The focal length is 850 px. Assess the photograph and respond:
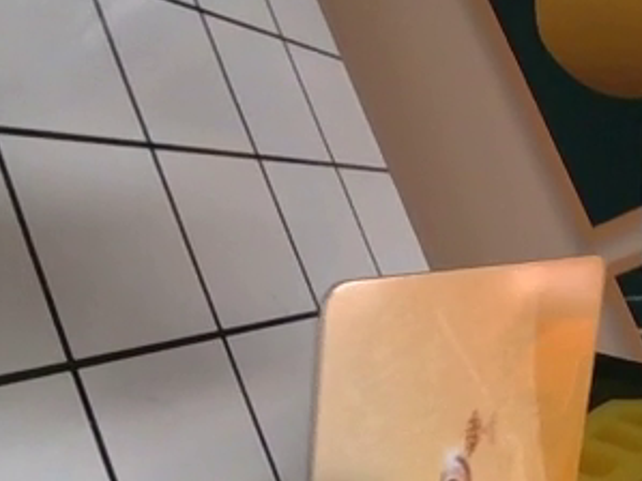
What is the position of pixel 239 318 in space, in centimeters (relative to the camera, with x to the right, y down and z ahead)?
(-4.1, 3.9, 42.0)

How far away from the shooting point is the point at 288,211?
0.511 metres

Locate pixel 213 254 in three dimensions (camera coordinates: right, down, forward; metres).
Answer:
(-0.054, 0.007, 0.426)

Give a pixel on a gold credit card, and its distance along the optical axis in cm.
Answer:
(456,421), 10.0 cm

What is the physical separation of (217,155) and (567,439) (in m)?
0.372

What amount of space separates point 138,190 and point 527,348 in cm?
31.2

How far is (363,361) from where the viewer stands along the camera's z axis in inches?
3.49

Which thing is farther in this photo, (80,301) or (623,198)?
(623,198)

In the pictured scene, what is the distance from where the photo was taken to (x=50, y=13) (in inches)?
15.65

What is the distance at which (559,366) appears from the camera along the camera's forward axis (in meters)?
0.112

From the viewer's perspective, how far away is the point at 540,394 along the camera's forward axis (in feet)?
0.362

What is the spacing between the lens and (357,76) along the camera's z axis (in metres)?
0.767

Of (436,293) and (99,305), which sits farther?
(99,305)

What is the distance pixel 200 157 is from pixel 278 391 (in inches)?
5.16

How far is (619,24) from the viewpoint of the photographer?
0.676 m

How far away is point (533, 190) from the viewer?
70.0 centimetres

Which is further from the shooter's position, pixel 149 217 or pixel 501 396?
pixel 149 217

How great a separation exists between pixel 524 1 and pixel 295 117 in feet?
0.825
